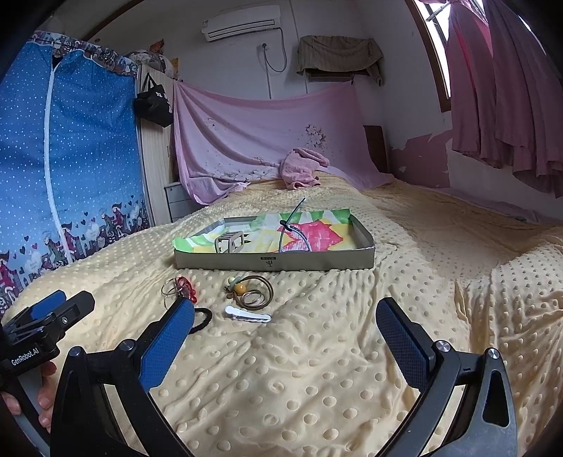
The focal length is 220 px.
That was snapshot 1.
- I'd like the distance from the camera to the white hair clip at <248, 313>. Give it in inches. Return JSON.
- {"result_in": 9.6}
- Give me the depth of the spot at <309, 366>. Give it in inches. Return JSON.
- {"result_in": 6.5}
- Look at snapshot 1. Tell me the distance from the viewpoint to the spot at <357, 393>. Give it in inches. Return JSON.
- {"result_in": 5.2}
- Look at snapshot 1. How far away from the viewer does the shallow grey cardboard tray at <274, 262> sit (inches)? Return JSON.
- {"result_in": 12.7}
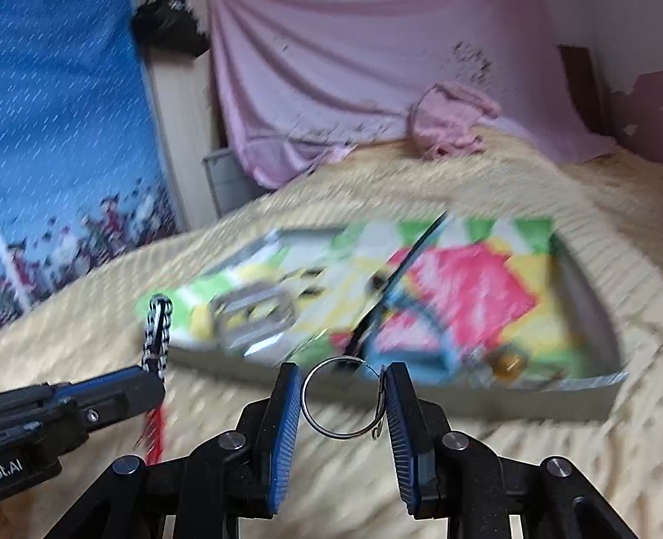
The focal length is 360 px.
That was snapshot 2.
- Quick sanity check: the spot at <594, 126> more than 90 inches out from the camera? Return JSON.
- {"result": false}
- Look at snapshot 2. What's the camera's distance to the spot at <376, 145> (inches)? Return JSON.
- {"result_in": 50.3}
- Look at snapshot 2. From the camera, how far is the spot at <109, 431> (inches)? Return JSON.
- {"result_in": 7.8}
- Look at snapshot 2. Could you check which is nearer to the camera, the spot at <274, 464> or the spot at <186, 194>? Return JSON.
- {"result": "spot at <274, 464>"}
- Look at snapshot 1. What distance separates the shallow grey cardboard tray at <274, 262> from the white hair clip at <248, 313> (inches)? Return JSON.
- {"result_in": 3.9}
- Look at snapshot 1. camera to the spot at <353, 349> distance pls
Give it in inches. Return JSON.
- {"result_in": 7.2}
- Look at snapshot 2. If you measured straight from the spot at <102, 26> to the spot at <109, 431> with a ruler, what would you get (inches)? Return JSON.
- {"result_in": 52.6}
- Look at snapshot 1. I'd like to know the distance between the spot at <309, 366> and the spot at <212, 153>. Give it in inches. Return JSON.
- {"result_in": 67.6}
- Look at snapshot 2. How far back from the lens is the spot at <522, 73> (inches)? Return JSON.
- {"result_in": 50.1}
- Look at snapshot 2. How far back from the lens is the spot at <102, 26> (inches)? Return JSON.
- {"result_in": 32.8}
